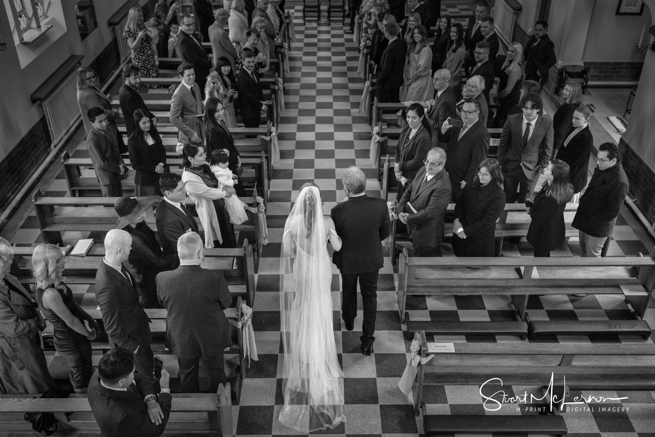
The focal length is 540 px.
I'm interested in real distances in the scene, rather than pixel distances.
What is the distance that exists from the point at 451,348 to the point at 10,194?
623 centimetres

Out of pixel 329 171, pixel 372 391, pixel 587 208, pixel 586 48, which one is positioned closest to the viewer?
pixel 372 391

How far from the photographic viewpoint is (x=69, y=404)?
151 inches

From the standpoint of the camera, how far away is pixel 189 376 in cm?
430

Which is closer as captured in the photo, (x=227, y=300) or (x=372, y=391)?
(x=227, y=300)

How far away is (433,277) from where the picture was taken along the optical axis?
17.3 ft

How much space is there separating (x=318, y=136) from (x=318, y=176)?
1.39 metres

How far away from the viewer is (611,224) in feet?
18.4

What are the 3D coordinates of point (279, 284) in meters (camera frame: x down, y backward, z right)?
(0.69, -5.71, -0.50)

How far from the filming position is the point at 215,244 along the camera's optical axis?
18.8 feet

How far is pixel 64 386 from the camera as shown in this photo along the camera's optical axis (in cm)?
486

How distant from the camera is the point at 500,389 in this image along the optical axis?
4777 mm

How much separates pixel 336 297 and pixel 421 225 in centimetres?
122

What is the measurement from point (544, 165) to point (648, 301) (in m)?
1.80

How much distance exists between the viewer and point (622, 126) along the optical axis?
9.41 m

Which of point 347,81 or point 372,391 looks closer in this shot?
point 372,391

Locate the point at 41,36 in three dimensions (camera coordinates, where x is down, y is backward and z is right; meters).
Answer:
(-2.84, -8.50, -4.48)

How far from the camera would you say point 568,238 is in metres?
6.62

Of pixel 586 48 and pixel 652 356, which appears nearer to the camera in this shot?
pixel 652 356

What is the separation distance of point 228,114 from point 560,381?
5.72 m

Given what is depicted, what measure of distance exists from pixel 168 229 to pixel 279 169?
146 inches

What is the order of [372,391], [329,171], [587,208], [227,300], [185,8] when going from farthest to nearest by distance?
[185,8], [329,171], [587,208], [372,391], [227,300]

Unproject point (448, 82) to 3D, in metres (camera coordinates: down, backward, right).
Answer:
(-1.81, -7.22, 1.61)
